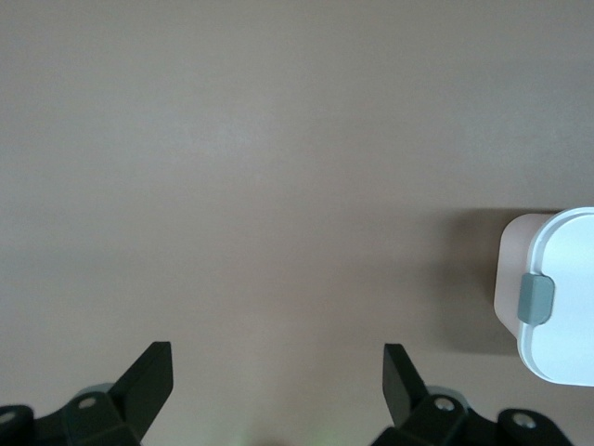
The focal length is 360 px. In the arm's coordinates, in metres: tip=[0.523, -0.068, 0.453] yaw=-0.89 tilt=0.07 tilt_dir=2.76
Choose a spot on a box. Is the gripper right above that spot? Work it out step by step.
Box: at (557, 297)
Going straight down, the gripper lands at: (311, 229)
Gap right in the image ≈ 0.318 m
Gap up in the image ≈ -0.071 m
Image right, in the arm's axes = (cos(yaw), sin(yaw)) = (cos(-0.89), sin(-0.89)) = (0.629, -0.777)
Image up, in the arm's axes = (-sin(yaw), cos(yaw)) = (0.777, 0.629)
Move = gap right * image right + gap up * image up = 0.318 * (0.629, -0.777) + (-0.071) * (0.777, 0.629) = (0.145, -0.292) m
Target = tip + move = (0.523, -0.068) + (0.145, -0.292) = (0.668, -0.360) m
Length of the move = sqrt(0.145^2 + (-0.292)^2) = 0.326 m
Lined up (within 0.02 m)? 0.326 >= 0.02, so no
